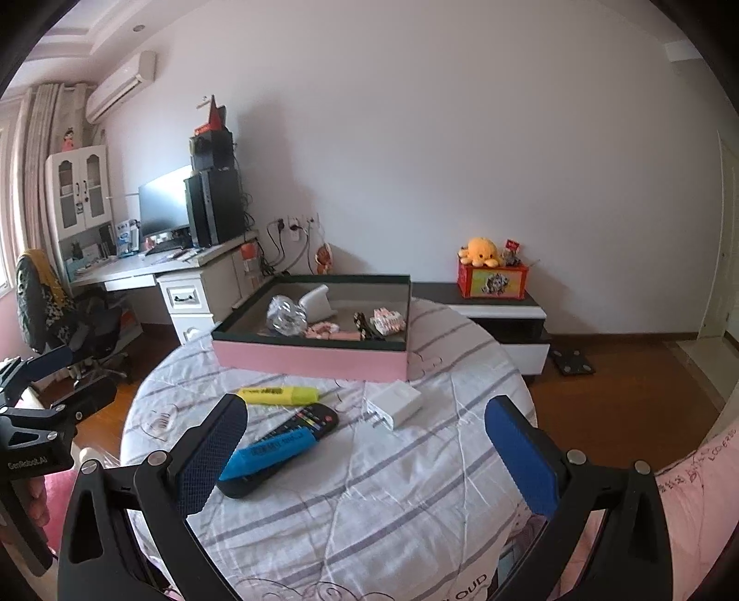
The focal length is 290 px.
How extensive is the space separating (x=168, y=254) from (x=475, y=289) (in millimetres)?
1530

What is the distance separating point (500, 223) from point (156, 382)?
4.861ft

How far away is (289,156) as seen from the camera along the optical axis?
1.256 m

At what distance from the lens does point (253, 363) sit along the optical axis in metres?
0.371

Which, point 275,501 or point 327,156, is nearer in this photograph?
point 275,501

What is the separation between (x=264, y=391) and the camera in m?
0.322

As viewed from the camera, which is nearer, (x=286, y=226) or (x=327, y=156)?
(x=327, y=156)

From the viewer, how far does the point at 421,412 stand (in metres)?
0.291

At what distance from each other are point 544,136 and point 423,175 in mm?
716

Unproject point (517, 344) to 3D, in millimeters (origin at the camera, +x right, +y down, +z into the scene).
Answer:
(677, 123, 1126)

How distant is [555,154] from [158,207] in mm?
2246

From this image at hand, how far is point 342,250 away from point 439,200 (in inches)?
21.71

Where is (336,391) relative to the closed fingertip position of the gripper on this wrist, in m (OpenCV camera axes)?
(-0.034, 0.053, 0.204)

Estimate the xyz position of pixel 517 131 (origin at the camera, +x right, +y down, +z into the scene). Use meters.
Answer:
(0.764, -0.916, 1.041)

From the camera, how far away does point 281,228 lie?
4.678 feet

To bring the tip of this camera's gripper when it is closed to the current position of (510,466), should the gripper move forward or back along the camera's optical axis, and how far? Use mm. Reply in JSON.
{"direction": "back", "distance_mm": 50}

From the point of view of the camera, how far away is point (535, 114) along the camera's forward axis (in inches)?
38.29

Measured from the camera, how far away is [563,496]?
0.047 meters

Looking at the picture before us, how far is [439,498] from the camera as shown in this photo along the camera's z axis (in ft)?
0.645

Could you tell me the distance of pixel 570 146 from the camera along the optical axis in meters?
1.001

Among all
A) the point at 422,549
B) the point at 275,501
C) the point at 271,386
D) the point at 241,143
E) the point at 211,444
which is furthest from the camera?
the point at 241,143

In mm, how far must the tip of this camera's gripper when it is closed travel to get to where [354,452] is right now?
154

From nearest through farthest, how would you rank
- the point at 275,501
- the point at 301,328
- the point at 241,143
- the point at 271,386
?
1. the point at 275,501
2. the point at 271,386
3. the point at 301,328
4. the point at 241,143

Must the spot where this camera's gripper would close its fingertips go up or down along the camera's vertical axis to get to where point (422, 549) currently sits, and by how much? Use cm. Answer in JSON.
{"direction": "down", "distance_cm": 13.6}

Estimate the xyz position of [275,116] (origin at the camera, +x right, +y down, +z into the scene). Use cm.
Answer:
(-45.5, -103.9, 116.2)

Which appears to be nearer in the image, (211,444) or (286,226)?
(211,444)

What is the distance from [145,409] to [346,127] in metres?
1.380
